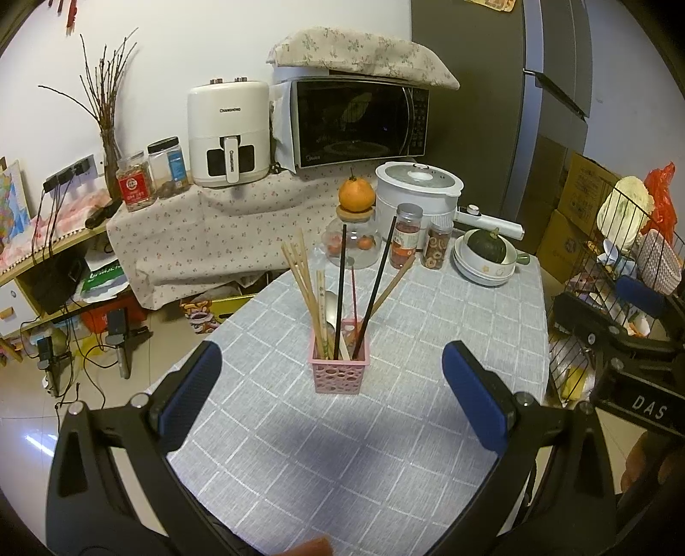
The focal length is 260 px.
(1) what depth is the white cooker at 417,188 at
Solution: 0.550 m, roughly.
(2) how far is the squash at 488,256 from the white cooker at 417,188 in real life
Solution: About 0.223 m, straight-line.
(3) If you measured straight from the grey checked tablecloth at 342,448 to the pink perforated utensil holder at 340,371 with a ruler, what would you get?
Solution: My estimate is 0.115 m.
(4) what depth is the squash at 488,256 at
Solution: That's 0.511 m.
